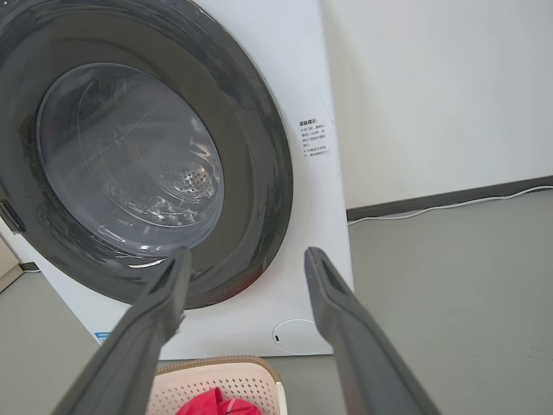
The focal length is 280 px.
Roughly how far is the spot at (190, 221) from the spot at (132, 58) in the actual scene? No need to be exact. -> The spot at (132, 58) lies at a distance from the spot at (190, 221) of about 24 cm.
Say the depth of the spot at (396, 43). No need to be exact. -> The scene depth at the spot at (396, 43) is 66 cm.
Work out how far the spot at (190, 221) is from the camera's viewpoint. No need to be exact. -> The distance from the camera to the spot at (190, 221) is 44 cm.
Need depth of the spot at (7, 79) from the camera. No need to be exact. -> The estimated depth of the spot at (7, 79) from the camera is 31 cm.
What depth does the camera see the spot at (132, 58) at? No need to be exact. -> From the lens, the spot at (132, 58) is about 29 cm away.
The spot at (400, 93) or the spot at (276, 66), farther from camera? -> When the spot at (400, 93) and the spot at (276, 66) are compared by camera distance, the farther is the spot at (400, 93).
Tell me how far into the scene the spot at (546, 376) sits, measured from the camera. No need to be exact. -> The camera is separated from the spot at (546, 376) by 49 cm.
